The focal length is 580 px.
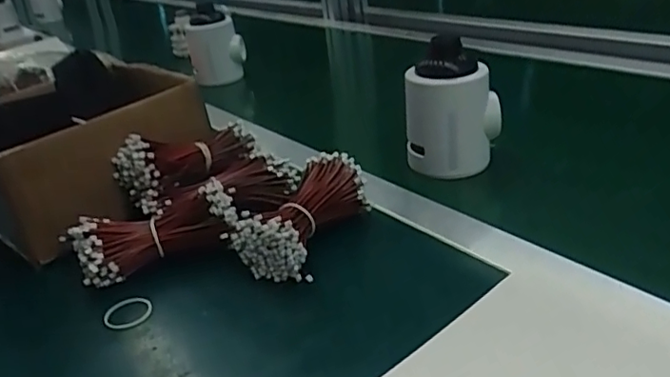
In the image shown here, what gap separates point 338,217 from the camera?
47.9 cm

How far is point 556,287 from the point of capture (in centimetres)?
37.8

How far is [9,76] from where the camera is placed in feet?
2.414

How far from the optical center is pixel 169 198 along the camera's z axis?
0.487 m

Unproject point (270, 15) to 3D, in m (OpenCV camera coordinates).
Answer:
(-0.149, -0.401, 1.342)

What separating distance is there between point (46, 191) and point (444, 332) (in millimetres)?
326

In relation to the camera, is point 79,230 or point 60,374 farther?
point 79,230

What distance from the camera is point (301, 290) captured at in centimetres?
42.3

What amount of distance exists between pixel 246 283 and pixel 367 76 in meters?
1.056

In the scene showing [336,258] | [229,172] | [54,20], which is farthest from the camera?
[54,20]

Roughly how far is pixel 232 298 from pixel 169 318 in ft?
0.152

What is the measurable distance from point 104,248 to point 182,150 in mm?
115

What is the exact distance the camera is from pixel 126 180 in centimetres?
50.5

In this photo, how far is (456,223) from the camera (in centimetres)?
47.1

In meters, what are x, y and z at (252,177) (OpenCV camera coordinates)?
(-0.074, -0.010, 0.517)

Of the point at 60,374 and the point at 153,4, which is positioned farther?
the point at 153,4

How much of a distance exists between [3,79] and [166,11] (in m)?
1.376

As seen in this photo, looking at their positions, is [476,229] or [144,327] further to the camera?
[476,229]

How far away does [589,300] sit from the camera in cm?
36.5

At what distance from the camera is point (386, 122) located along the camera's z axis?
5.129 feet

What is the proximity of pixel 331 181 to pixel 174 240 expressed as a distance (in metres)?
0.134

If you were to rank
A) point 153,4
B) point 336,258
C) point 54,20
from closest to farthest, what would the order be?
point 336,258, point 54,20, point 153,4

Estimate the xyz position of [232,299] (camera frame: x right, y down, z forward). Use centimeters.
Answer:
(-7.5, 8.1, 42.2)
